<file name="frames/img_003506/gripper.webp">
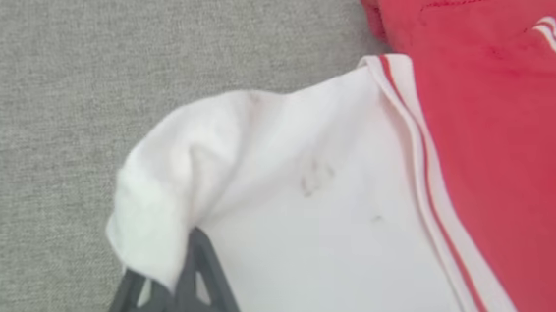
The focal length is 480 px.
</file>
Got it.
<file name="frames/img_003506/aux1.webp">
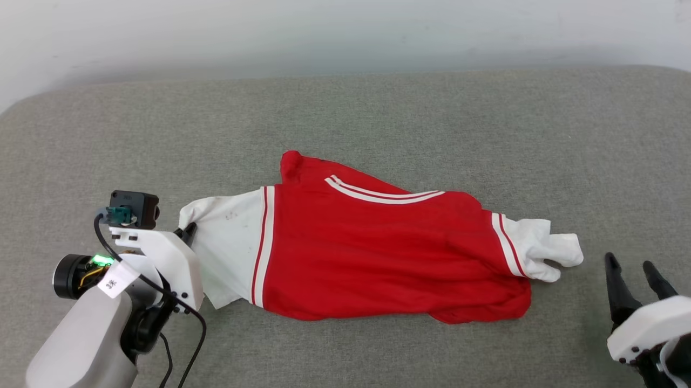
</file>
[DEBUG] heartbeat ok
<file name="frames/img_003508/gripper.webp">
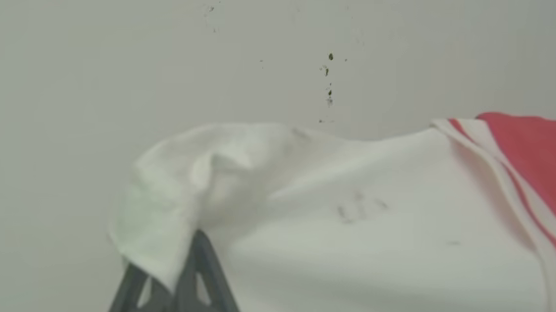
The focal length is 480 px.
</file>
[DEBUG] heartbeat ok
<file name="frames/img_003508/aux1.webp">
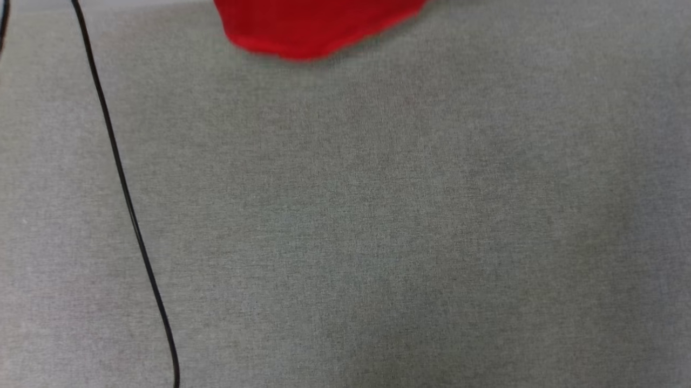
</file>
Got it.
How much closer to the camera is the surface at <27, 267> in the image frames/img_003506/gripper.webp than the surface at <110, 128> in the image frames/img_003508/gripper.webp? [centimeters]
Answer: 17.4
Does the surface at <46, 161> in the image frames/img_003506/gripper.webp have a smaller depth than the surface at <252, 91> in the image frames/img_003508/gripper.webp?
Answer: Yes.
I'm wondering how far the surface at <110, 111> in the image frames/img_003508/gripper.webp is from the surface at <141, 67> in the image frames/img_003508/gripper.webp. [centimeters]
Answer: 3.7
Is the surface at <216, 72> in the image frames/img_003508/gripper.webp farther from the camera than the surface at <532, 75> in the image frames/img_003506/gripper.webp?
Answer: Yes.
